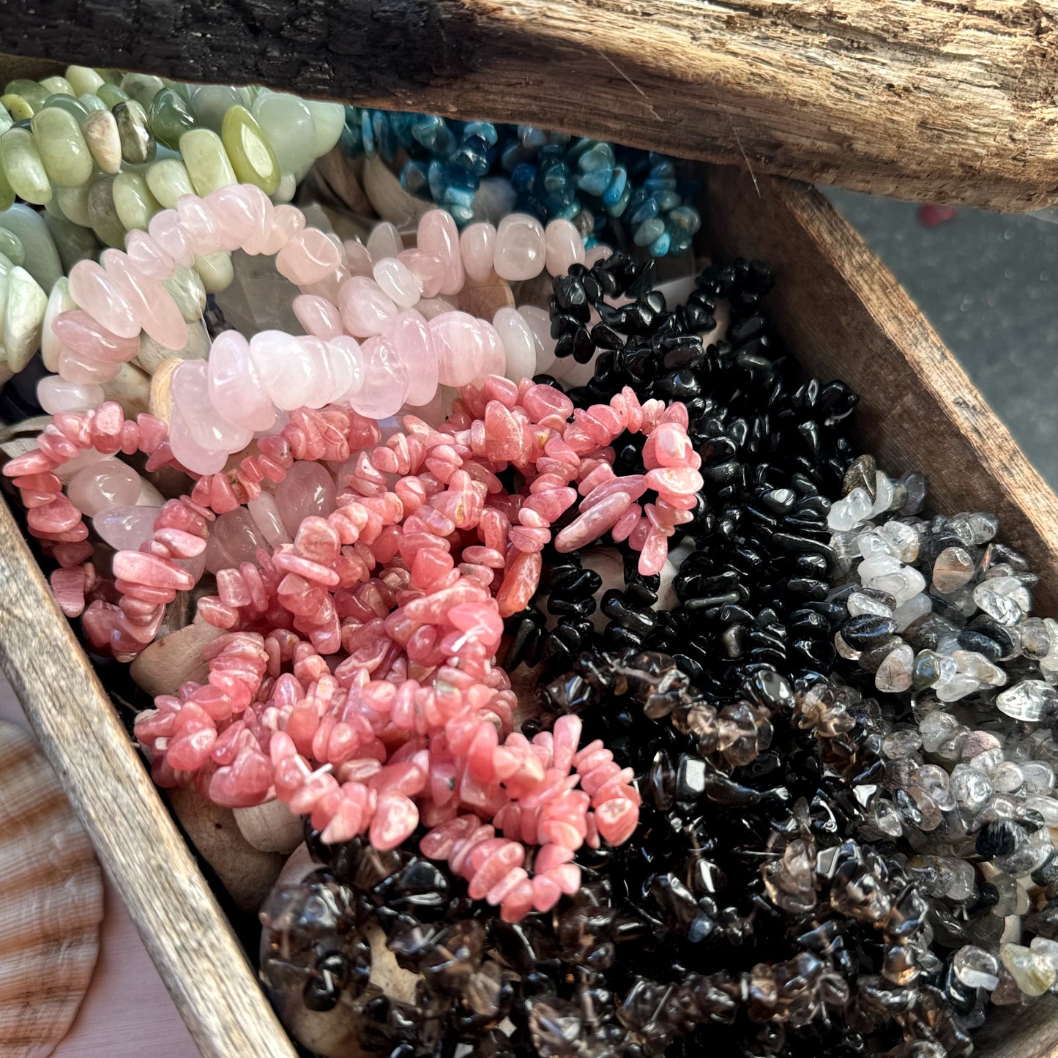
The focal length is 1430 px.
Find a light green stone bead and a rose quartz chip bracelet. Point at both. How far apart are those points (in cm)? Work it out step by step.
Light green stone bead: pixel (50, 318), depth ≈ 18.8 cm
Rose quartz chip bracelet: pixel (321, 311), depth ≈ 19.5 cm
Gap in the image plane ≈ 3.4 cm
Depth gap = 19.5 - 18.8 = 0.7 cm
Distance = √(gap in the image plane² + depth gap²) = √(3.4² + 0.7²) = 3.5 cm
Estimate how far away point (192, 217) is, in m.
0.188
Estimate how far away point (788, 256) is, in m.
0.223
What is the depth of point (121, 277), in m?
0.186
